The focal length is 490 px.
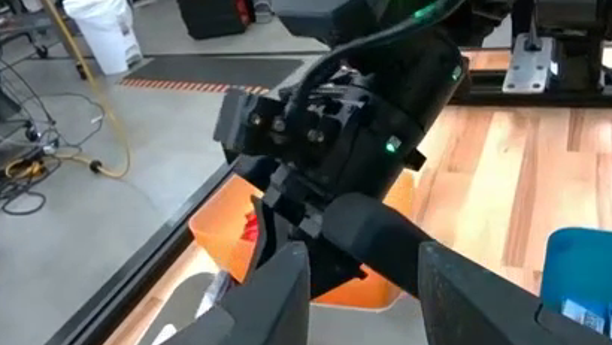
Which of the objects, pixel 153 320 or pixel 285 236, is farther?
pixel 153 320

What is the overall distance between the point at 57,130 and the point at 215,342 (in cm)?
361.4

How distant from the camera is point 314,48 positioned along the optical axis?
3569mm

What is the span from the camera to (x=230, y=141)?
0.819 feet

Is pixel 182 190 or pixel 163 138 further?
pixel 163 138

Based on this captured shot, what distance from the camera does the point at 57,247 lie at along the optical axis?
217.6cm

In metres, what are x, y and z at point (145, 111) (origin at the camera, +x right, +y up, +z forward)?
(-1.071, 0.409, 3.271)

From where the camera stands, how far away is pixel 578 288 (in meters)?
0.348

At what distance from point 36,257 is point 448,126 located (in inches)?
82.47

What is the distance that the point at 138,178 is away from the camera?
8.322 feet

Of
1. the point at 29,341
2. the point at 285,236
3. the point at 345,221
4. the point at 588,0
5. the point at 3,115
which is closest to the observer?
the point at 345,221

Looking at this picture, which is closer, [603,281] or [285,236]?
[285,236]

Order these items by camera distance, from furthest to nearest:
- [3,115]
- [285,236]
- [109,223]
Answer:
[3,115] → [109,223] → [285,236]

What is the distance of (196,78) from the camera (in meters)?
3.587

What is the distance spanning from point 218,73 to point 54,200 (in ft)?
4.905

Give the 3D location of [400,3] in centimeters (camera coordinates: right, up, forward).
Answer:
(4.6, 8.2, 23.5)

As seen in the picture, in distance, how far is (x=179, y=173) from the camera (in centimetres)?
249.0

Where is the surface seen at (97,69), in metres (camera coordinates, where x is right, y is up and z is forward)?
(-1.784, 0.884, 4.200)

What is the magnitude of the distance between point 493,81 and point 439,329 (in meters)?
0.631

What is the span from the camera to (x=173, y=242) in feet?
1.686

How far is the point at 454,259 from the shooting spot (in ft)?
0.308

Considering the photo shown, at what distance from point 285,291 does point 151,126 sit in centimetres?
312.7

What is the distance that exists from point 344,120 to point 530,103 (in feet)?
1.460
